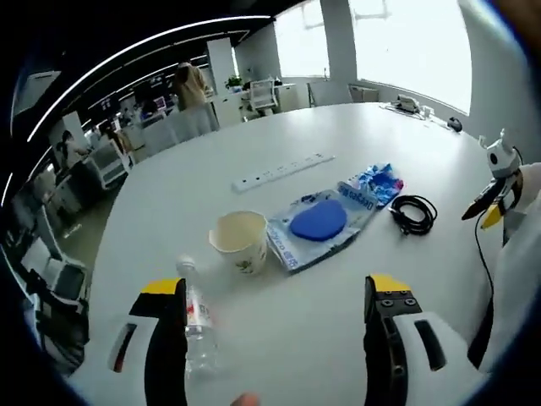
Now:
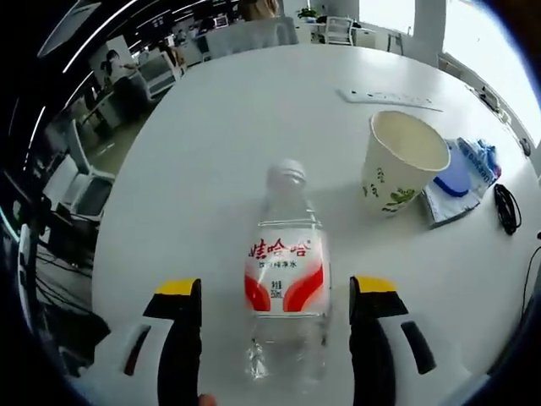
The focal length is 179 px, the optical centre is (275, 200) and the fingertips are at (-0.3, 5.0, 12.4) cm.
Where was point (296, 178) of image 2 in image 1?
[189, 267]
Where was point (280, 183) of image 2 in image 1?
[182, 270]
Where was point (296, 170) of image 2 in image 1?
[188, 262]
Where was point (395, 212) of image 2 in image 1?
[253, 272]
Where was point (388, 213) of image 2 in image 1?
[248, 274]
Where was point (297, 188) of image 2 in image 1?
[190, 271]
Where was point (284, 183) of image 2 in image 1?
[184, 269]
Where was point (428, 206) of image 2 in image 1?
[282, 260]
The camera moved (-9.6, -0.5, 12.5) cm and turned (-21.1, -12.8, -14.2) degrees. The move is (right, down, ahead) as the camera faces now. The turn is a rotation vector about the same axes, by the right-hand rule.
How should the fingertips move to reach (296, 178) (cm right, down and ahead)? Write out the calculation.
Match in image 1: (189, 267)
Lens distortion: too large to triangulate
Depth by eye ≈ 13.4 cm
Right of the camera = (x − centre x) × depth ÷ focal length = (296 − 275) × 13.4 ÷ 179 = 1.6 cm
Down from the camera = (y − centre y) × depth ÷ focal length = (178 − 200) × 13.4 ÷ 179 = -1.6 cm
From the fingertips = (right, down, depth) − fingertips = (1.6, -1.6, 13.4) − (-0.3, 5.0, 12.4) = (1.9, -6.6, 1.0) cm
Between the fingers? no
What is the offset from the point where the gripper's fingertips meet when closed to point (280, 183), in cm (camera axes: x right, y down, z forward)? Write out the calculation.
Match in image 1: (182, 270)
Lens distortion: too large to triangulate
Depth by eye ≈ 13.1 cm
Right of the camera = (x − centre x) × depth ÷ focal length = (280 − 275) × 13.1 ÷ 179 = 0.4 cm
Down from the camera = (y − centre y) × depth ÷ focal length = (183 − 200) × 13.1 ÷ 179 = -1.2 cm
From the fingertips = (right, down, depth) − fingertips = (0.4, -1.2, 13.1) − (-0.3, 5.0, 12.4) = (0.7, -6.2, 0.7) cm
Between the fingers? no
